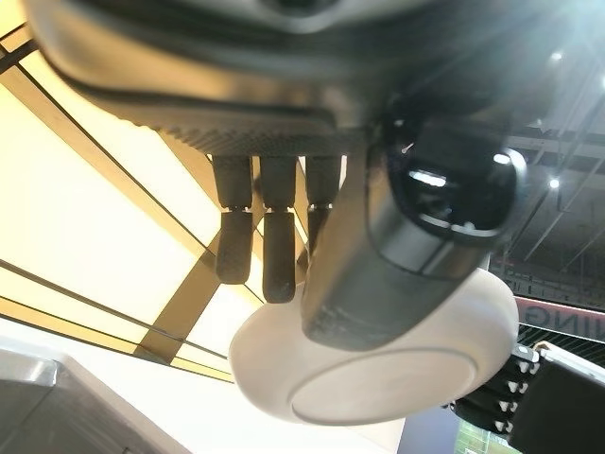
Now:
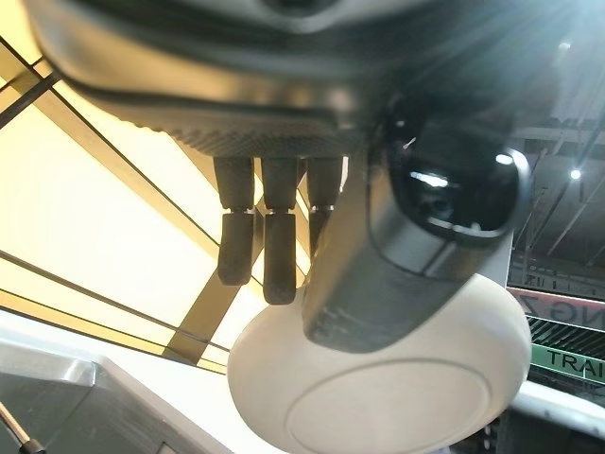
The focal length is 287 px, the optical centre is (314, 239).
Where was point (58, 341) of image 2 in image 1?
[15, 338]
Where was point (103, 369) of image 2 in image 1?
[65, 368]
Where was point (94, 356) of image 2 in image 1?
[55, 354]
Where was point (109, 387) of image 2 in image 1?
[70, 387]
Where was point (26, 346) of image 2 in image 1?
out of view
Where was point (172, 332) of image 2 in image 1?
[145, 330]
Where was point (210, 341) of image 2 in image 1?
[185, 340]
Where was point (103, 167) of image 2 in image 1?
[73, 153]
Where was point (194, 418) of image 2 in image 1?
[161, 423]
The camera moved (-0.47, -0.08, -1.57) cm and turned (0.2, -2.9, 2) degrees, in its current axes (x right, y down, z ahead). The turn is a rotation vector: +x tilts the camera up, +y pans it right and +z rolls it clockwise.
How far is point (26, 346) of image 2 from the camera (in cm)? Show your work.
Match in image 1: out of view, so can't triangulate
Estimated depth ≈ 37.1 cm
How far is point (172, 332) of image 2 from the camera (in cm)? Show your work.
Match in image 1: (145, 330)
Lens distortion: small
Corrected for the turn = (145, 330) rotated by (-0.2, 2.9, -2) degrees = (167, 334)
Parallax in x = 167 - 172 = -5 px, too small to triangulate
Estimated depth ≈ 77.1 cm
